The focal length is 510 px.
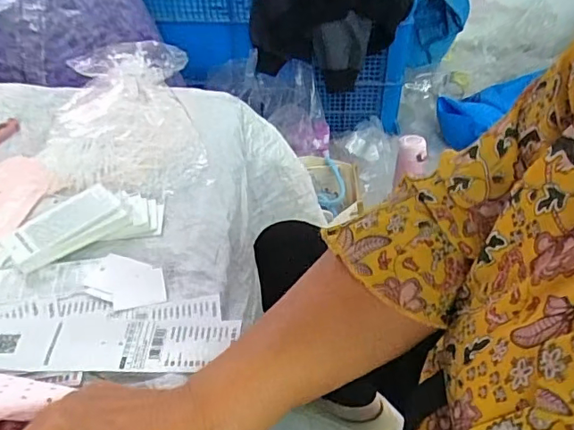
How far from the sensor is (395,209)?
0.321 m

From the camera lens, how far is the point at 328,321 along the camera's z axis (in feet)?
0.981

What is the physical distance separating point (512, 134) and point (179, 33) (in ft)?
3.642

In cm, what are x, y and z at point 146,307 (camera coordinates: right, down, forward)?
(-11.1, 7.5, 42.4)

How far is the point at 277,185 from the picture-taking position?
0.742 m

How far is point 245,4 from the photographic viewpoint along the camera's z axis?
1257 millimetres

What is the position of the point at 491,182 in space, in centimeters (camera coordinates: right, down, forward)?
(11.3, -1.8, 27.4)

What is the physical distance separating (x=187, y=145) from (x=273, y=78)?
785 millimetres

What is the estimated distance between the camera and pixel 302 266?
0.616m

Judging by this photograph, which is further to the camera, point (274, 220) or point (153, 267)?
point (274, 220)

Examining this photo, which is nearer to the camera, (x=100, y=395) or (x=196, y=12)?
(x=100, y=395)

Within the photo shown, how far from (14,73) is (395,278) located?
96.4cm

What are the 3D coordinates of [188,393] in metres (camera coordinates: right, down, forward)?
(-0.053, 0.098, 0.286)

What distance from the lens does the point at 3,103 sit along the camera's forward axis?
63.5 cm

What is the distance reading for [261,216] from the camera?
0.740m

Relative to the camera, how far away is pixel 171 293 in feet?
1.429

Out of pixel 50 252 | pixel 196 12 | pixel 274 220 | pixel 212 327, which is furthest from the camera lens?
pixel 196 12

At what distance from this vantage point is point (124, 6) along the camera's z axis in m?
1.070

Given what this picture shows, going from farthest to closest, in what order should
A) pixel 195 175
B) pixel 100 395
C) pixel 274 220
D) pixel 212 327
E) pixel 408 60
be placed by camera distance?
pixel 408 60, pixel 274 220, pixel 195 175, pixel 212 327, pixel 100 395

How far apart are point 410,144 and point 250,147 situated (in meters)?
0.538

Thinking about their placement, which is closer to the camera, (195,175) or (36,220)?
(36,220)

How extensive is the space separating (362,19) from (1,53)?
718mm

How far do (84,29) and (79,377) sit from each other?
80.5cm
